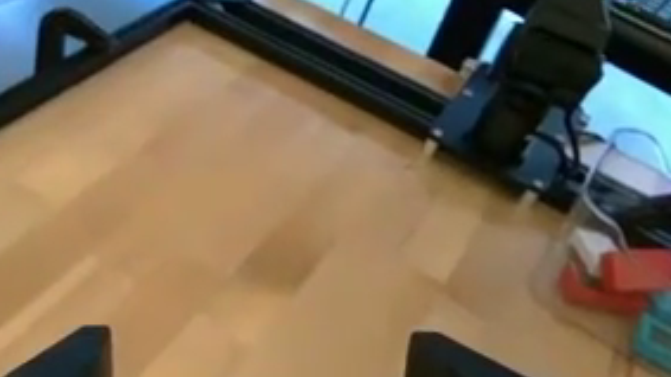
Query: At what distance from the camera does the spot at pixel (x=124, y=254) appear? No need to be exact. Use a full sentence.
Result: Relative to the camera, the spot at pixel (x=124, y=254) sits at a depth of 57 cm.
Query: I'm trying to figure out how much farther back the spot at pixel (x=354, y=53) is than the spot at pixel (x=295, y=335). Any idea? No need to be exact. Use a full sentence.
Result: The depth of the spot at pixel (x=354, y=53) exceeds that of the spot at pixel (x=295, y=335) by 33 cm.
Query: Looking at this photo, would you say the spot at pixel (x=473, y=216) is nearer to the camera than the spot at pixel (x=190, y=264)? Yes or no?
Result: no
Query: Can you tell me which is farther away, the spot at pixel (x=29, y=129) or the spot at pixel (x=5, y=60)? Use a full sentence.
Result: Of the pair the spot at pixel (x=29, y=129) and the spot at pixel (x=5, y=60), the one farther out is the spot at pixel (x=5, y=60).
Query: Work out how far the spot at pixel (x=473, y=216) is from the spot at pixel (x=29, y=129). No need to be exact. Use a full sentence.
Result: The estimated distance from the spot at pixel (x=29, y=129) to the spot at pixel (x=473, y=216) is 42 cm.
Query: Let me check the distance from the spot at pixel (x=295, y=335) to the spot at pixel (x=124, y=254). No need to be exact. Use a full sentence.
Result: A straight line from the spot at pixel (x=295, y=335) to the spot at pixel (x=124, y=254) would be 14 cm long.
